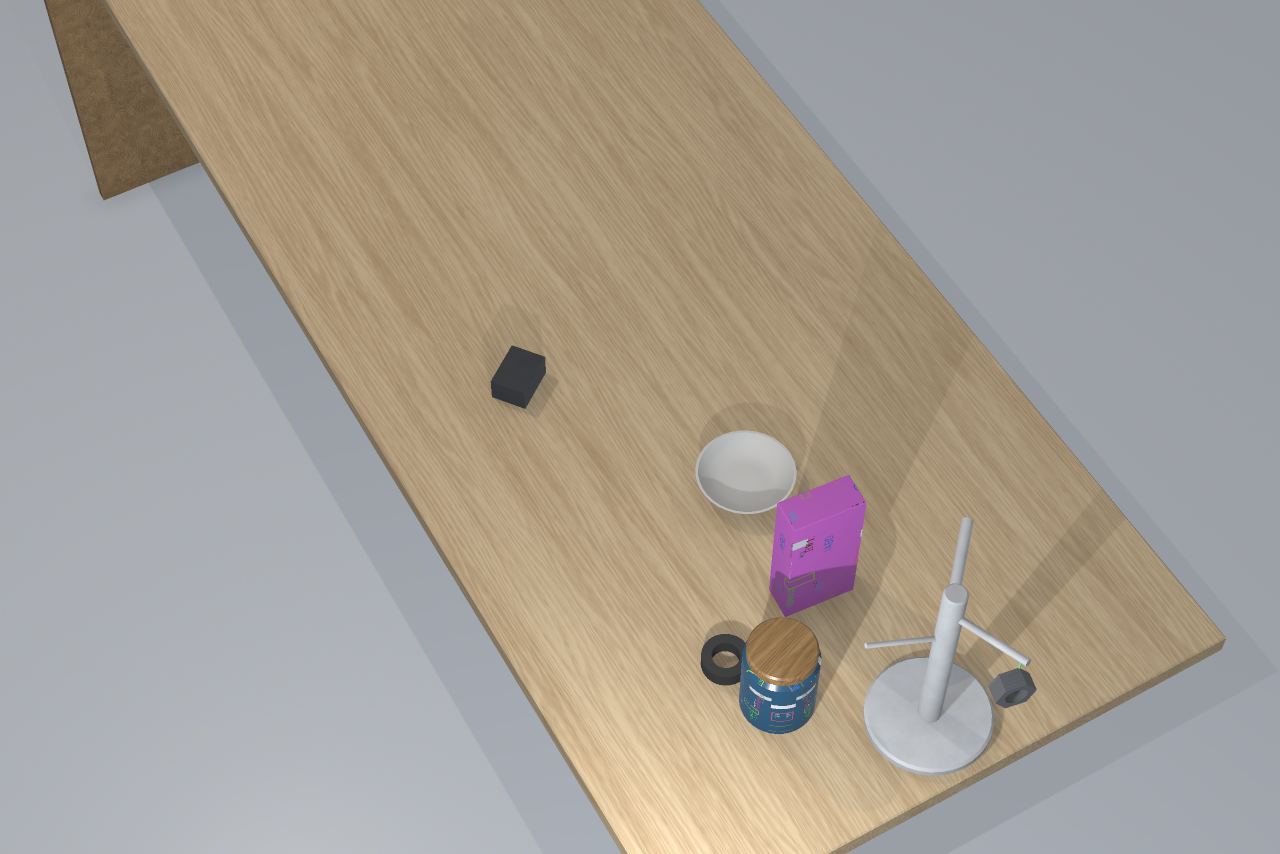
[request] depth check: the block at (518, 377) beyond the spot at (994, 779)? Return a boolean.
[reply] false
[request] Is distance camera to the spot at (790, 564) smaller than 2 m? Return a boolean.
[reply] false
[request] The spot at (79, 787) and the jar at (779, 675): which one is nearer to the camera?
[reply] the jar at (779, 675)
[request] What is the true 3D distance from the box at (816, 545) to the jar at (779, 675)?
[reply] roughly 0.16 m
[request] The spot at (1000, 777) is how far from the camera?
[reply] roughly 3.32 m
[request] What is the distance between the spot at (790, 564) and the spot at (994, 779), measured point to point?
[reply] roughly 1.01 m
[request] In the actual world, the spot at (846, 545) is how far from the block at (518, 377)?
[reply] roughly 0.47 m
